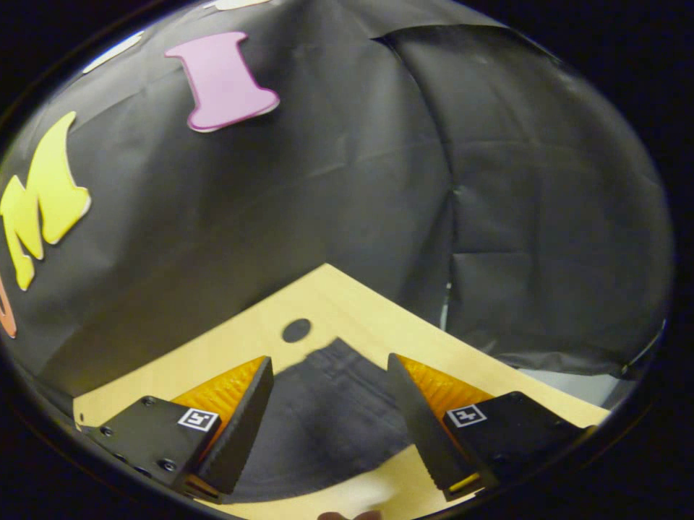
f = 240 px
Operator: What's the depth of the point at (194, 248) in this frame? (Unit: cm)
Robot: 34.0
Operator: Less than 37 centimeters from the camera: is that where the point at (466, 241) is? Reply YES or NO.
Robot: NO.
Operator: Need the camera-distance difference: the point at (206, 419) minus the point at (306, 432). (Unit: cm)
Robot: -12.4
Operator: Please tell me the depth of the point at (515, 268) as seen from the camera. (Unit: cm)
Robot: 58.6
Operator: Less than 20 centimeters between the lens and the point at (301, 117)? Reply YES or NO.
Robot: NO.
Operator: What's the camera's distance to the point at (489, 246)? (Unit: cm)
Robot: 61.6
